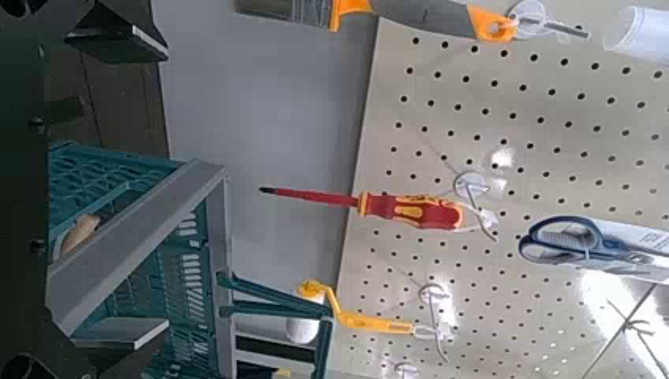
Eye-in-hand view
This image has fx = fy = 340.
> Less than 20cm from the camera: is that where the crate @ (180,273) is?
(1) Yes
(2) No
(2) No
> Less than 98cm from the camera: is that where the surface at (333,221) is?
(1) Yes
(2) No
(1) Yes
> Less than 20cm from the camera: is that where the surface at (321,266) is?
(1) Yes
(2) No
(2) No
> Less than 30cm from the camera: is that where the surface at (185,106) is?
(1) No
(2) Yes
(1) No
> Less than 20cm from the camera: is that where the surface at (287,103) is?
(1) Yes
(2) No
(2) No
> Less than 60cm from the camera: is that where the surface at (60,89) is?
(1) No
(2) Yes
(2) Yes
